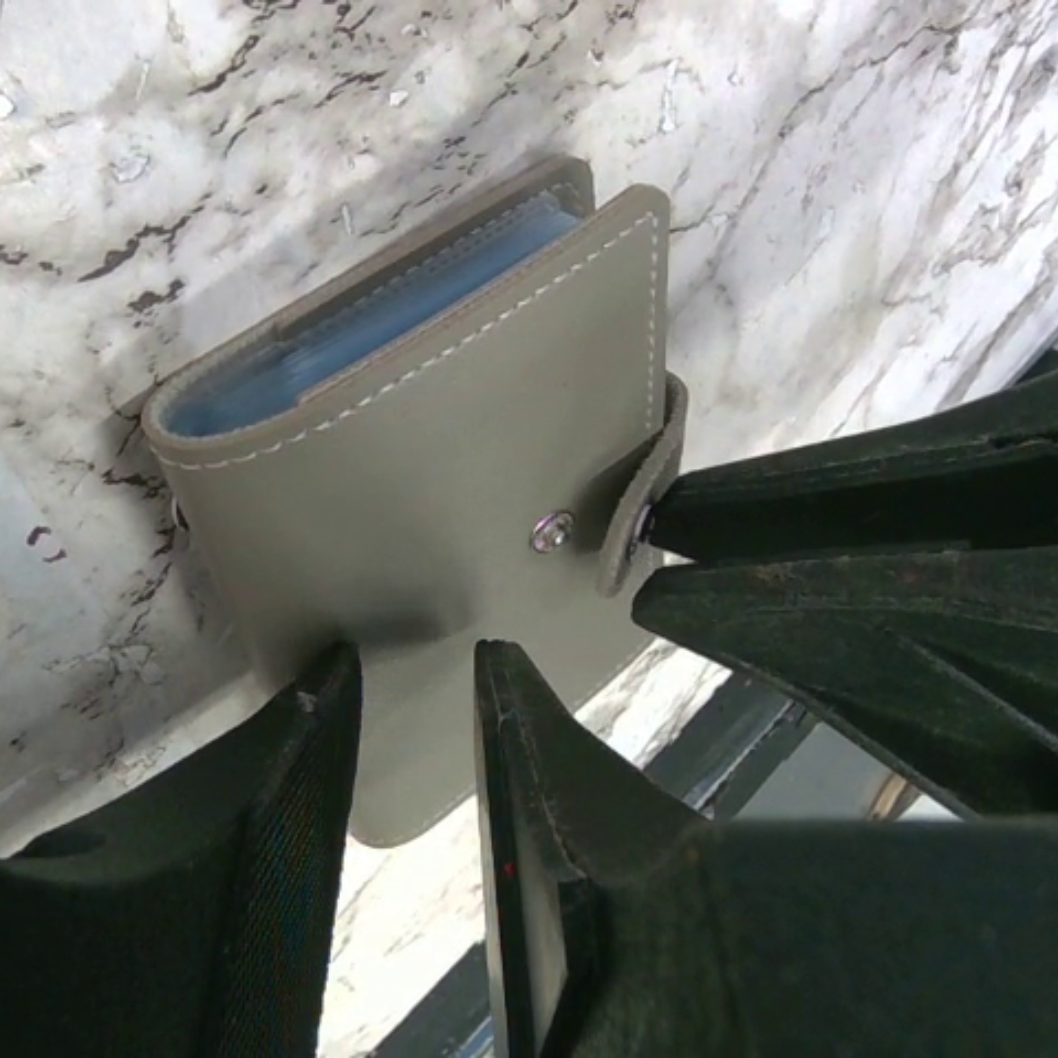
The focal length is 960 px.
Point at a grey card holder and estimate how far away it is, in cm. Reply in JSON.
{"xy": [415, 446], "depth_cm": 12.3}
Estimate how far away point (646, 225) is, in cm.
12.5
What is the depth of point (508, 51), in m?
0.127
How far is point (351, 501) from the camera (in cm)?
12.2
